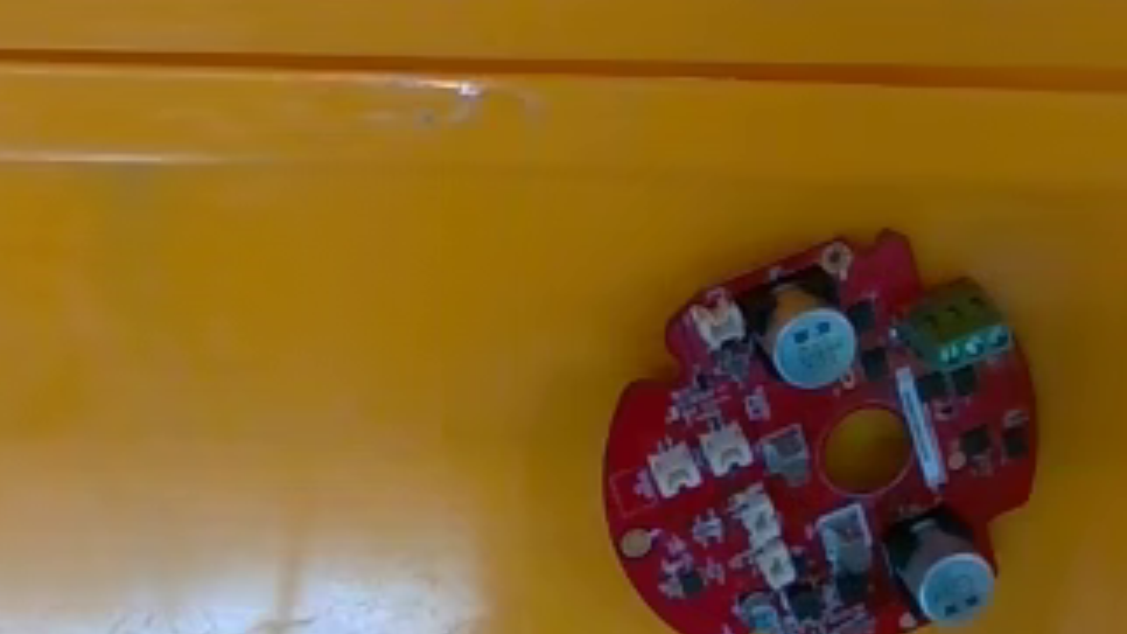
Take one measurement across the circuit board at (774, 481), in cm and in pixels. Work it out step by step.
Physical size ≈ 9.1 cm
Endpoints: (616, 555), (1026, 366)
Size in pixels = √((1026 − 616)² + (555 − 366)²) = 451 px
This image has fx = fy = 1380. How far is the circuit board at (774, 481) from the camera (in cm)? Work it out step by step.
Depth = focal length × physical size / size in pixels = 1380 × 9.1 / 451 = 27.8 cm
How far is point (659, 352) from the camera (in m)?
0.277
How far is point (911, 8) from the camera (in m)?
0.193
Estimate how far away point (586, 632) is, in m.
0.296
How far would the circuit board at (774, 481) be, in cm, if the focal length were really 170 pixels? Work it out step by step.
Depth = focal length × physical size / size in pixels = 170 × 9.1 / 451 = 3.4 cm
